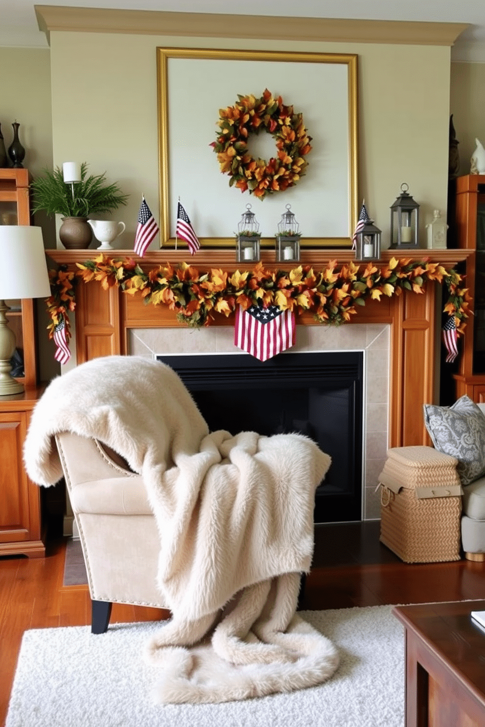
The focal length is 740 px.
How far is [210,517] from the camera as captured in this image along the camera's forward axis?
245 cm

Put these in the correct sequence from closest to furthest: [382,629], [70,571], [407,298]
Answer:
[382,629], [70,571], [407,298]

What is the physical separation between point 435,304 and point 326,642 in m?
2.22

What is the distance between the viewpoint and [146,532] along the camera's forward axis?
260cm

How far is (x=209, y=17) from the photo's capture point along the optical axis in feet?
12.0

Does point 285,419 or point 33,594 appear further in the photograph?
point 285,419

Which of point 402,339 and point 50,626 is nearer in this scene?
point 50,626

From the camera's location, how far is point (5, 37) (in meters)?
3.87

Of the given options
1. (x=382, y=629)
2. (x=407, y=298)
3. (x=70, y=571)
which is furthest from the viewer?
(x=407, y=298)

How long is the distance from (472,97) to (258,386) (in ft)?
6.98

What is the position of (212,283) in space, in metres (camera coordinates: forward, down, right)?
(3.61, -0.39, -0.14)

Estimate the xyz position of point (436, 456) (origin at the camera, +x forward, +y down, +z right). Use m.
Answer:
(3.44, 0.43, 0.91)

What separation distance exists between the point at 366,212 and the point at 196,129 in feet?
3.18

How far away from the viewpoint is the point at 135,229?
3775 millimetres

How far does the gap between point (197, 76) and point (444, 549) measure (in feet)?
8.58

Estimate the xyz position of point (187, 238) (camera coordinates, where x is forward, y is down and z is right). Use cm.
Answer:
(357, -61, -26)

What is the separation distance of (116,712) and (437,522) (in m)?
1.76

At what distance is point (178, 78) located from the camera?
373 centimetres

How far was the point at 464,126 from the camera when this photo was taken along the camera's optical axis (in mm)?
4336

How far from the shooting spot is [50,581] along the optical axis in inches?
128

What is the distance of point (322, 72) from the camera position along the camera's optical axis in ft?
12.6

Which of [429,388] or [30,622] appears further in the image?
[429,388]

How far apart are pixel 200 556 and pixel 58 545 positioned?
1543 mm
